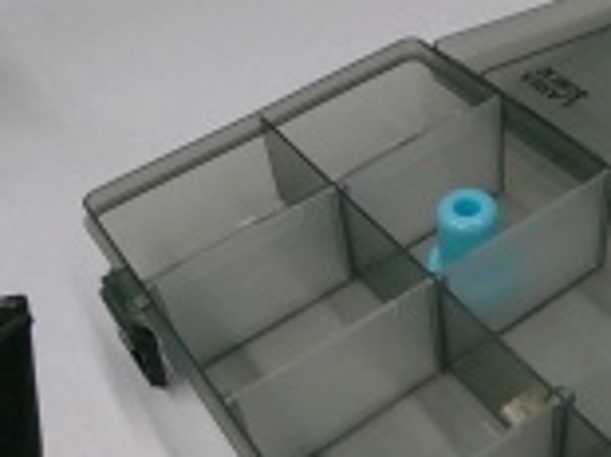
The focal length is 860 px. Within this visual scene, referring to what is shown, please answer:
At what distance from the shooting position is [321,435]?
237 millimetres

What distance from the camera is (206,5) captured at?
1.427 ft

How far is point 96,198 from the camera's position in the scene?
0.272 meters

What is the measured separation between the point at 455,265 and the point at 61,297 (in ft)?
0.489

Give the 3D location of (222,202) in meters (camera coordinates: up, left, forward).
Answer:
(0.009, 0.028, 0.300)

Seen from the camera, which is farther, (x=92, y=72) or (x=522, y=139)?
(x=92, y=72)

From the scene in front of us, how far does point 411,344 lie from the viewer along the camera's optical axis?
23.5 cm

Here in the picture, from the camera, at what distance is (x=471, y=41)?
320 mm

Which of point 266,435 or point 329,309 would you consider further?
point 329,309

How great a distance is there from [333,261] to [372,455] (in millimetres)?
65

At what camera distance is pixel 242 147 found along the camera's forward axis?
291mm

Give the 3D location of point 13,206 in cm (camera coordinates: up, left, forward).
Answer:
(0.8, 11.4, 34.8)

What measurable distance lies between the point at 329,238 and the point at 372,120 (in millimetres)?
67

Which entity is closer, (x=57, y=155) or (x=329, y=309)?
(x=329, y=309)

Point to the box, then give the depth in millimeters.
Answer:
[187, 191], 288 millimeters

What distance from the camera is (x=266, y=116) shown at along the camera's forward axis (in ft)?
0.949

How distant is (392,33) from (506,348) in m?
0.217

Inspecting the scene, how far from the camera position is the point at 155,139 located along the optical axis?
0.362m
